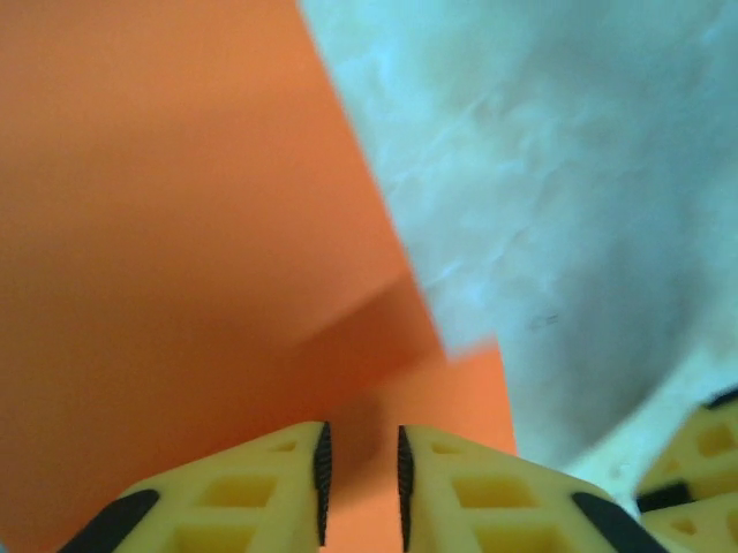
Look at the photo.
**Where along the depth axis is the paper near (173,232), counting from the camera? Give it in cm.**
Depth: 9.4 centimetres.

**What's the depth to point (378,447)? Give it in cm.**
Point (378,447) sits about 11.7 centimetres away.

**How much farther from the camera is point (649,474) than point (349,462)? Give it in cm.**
It's 2.2 centimetres deeper.

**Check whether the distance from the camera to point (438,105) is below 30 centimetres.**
yes

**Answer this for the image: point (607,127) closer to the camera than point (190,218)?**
no

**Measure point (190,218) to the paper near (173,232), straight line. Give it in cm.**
About 0.5 centimetres.

